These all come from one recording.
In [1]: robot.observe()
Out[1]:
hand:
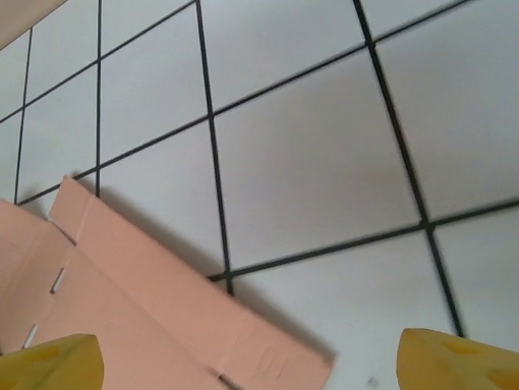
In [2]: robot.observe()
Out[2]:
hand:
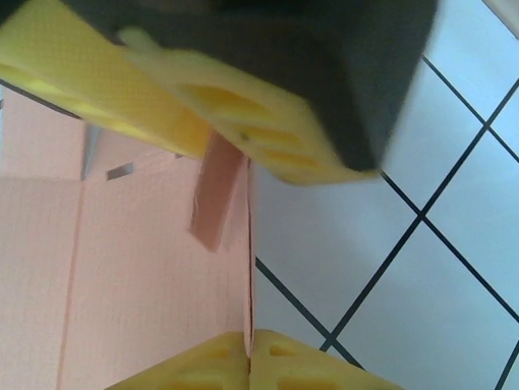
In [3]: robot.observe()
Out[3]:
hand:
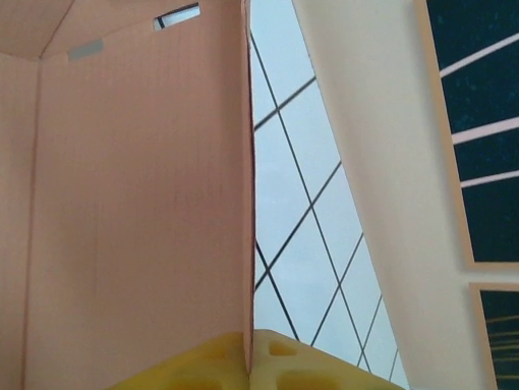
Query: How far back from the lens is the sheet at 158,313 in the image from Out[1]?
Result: It's 22.5 centimeters away.
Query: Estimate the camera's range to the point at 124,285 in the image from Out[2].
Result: 18.1 centimeters or so.
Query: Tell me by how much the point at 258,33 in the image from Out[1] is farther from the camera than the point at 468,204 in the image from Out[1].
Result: It's 8.2 centimeters deeper.
